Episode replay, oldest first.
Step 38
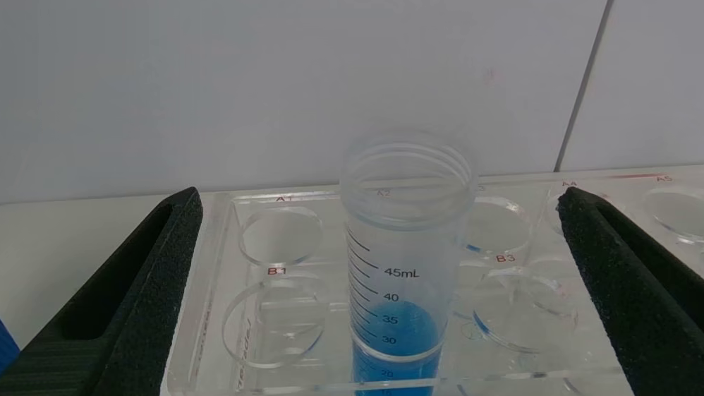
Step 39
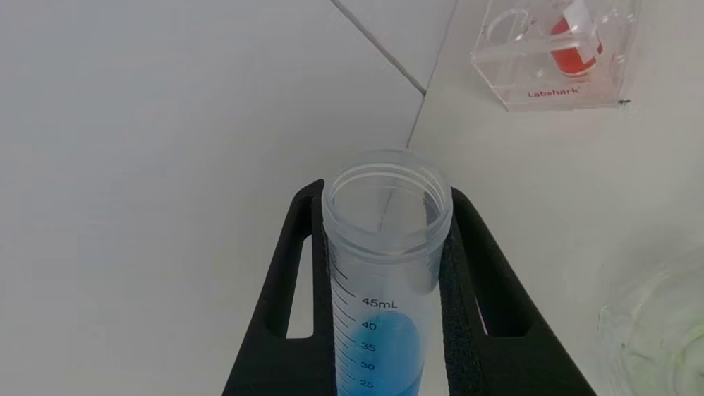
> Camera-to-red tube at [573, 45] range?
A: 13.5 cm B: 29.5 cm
B: 29.5 cm
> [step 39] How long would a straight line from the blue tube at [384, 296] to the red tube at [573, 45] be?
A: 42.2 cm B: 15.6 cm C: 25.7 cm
C: 25.7 cm
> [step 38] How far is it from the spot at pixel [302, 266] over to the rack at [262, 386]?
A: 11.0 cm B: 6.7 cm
B: 6.7 cm
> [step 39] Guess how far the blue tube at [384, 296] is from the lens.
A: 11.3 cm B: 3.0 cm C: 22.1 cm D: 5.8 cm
A: 11.3 cm
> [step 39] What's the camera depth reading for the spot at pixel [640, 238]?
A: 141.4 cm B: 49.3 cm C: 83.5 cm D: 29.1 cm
D: 29.1 cm
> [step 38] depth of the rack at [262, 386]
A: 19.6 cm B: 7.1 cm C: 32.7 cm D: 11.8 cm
A: 19.6 cm
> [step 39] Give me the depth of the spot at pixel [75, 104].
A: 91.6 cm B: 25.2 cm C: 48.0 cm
B: 25.2 cm
